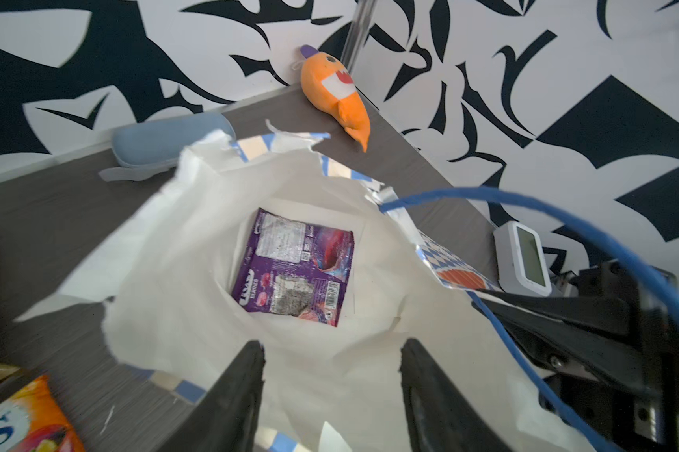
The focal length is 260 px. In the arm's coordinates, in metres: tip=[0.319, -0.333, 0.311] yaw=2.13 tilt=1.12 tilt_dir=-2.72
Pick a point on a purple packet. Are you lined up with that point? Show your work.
Purple packet: pixel (293, 273)
Going straight down, the gripper lands at: (261, 397)
Error right in the image ~ 0.019 m
Error up in the image ~ 0.128 m
Image right, in the arm's axes = (cos(yaw), sin(yaw)) = (cos(2.13), sin(2.13)) = (-0.531, 0.848)
Image up, in the arm's axes = (-sin(yaw), cos(yaw)) = (-0.848, -0.531)
Move = error right * image right + error up * image up = 0.019 * (-0.531, 0.848) + 0.128 * (-0.848, -0.531) = (-0.119, -0.052) m
Target = tip + move = (0.319, -0.333) + (-0.119, -0.052) = (0.200, -0.385) m
Length of the move = sqrt((-0.119)**2 + (-0.052)**2) = 0.130 m
Lined up (within 0.02 m)? 0.130 >= 0.02, so no
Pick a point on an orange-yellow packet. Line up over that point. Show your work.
Orange-yellow packet: pixel (27, 425)
Going straight down, the gripper lands at: (261, 397)
Error right in the image ~ -0.212 m
Error up in the image ~ -0.023 m
Image right, in the arm's axes = (cos(yaw), sin(yaw)) = (cos(2.13), sin(2.13)) = (-0.531, 0.848)
Image up, in the arm's axes = (-sin(yaw), cos(yaw)) = (-0.848, -0.531)
Move = error right * image right + error up * image up = -0.212 * (-0.531, 0.848) + (-0.023) * (-0.848, -0.531) = (0.132, -0.168) m
Target = tip + move = (0.319, -0.333) + (0.132, -0.168) = (0.451, -0.501) m
Length of the move = sqrt(0.132**2 + (-0.168)**2) = 0.214 m
Lined up before moving (within 0.02 m)? 0.214 >= 0.02, so no
